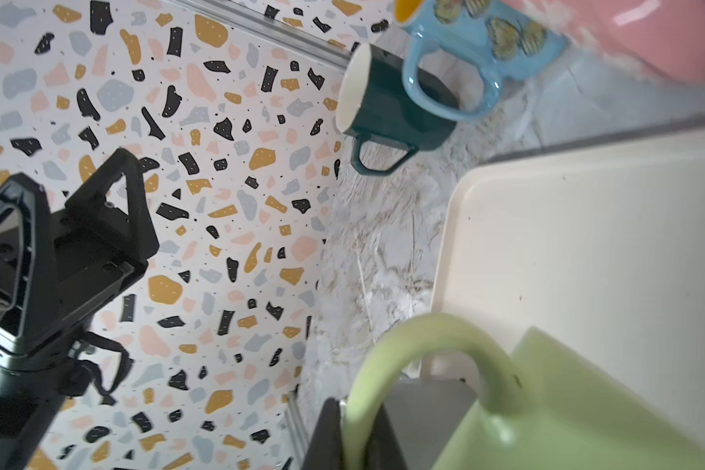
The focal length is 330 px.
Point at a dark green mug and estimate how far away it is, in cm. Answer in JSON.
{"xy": [381, 116], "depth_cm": 31.0}
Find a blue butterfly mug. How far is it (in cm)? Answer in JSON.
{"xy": [452, 17], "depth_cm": 21.4}
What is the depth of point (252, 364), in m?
0.733
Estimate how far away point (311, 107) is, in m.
0.747
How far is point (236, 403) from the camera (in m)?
0.726
